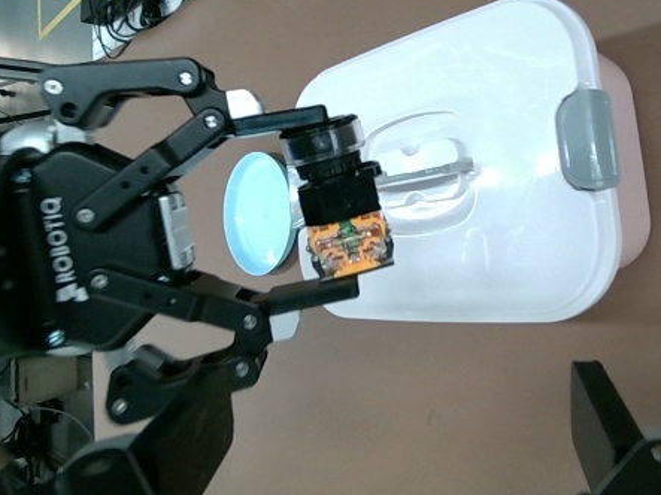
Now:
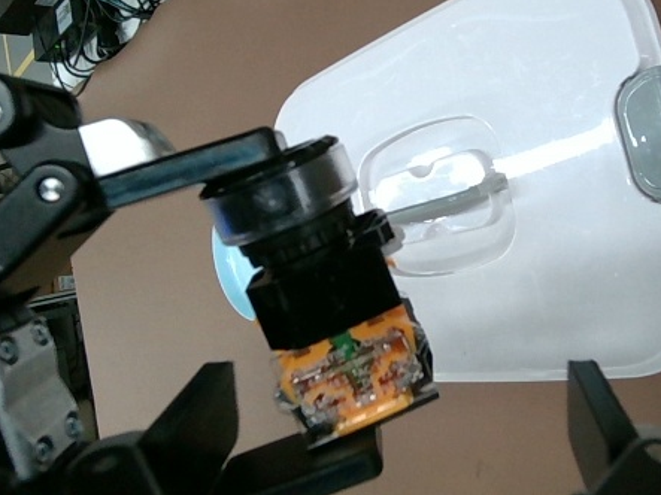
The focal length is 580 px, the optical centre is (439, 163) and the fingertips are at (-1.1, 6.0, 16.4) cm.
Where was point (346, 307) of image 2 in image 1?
[351, 206]
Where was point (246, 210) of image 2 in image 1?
[305, 147]
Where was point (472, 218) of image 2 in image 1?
[443, 191]
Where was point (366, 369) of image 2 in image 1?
[357, 242]
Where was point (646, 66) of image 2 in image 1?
[582, 88]
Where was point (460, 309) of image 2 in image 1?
[425, 261]
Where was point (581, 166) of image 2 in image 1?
[527, 157]
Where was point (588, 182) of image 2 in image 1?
[531, 170]
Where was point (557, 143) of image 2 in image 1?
[512, 139]
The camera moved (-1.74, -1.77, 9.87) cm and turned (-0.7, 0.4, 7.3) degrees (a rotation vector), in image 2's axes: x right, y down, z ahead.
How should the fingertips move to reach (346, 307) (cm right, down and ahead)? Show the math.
Same point in image 1: (351, 206)
Lens distortion: small
With the camera's turn undone = (351, 206) rotated by (0.7, -0.4, -7.3) degrees = (353, 210)
Parallax in y = 210 − 307 = -97 px
Pixels from centre = 210 − 163 = 47 px
Depth = (focal length × move down − pixels from centre × move ahead) / parallax = (580 × (-1.77) − 47 × 9.87) / (-97) = (-1026.6 − 463.89) / (-97) = -1490.49 / (-97) = 15.4 cm
Right of the camera = (x − centre x) × depth / focal length = (346 − 439) × 15.4 / 580 = -2.5 cm
Down from the camera = (y − centre y) × depth / focal length = (307 − 163) × 15.4 / 580 = 3.8 cm
From the fingertips = (right, down, depth) − fingertips = (-2.5, 3.8, 15.4) − (-1.1, 6.0, 16.4) = (-1.4, -2.2, -1.0) cm
Between the fingers? no
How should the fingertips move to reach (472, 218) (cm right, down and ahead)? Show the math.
Same point in image 1: (443, 191)
Lens distortion: small
With the camera's turn undone = (443, 191) rotated by (0.7, -0.4, -7.3) degrees = (442, 183)
Parallax in y = 183 − 218 = -35 px
Pixels from centre = 183 − 163 = 20 px
Depth = (focal length × move down − pixels from centre × move ahead) / parallax = (580 × (-1.77) − 20 × 9.87) / (-35) = (-1026.6 − 197.4) / (-35) = -1224 / (-35) = 35.0 cm
Right of the camera = (x − centre x) × depth / focal length = (472 − 439) × 35.0 / 580 = 2.0 cm
Down from the camera = (y − centre y) × depth / focal length = (218 − 163) × 35.0 / 580 = 3.3 cm
From the fingertips = (right, down, depth) − fingertips = (2.0, 3.3, 35.0) − (-1.1, 6.0, 16.4) = (3.1, -2.7, 18.6) cm
Between the fingers? no
